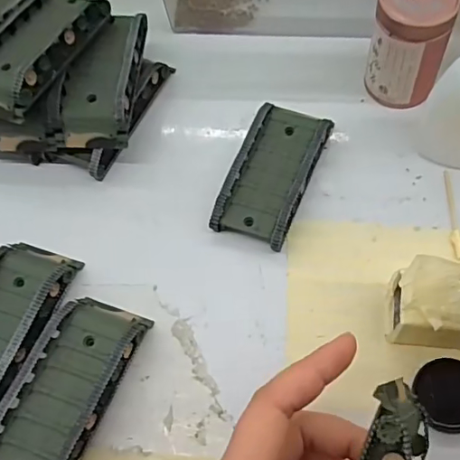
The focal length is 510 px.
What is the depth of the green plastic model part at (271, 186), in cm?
30.6
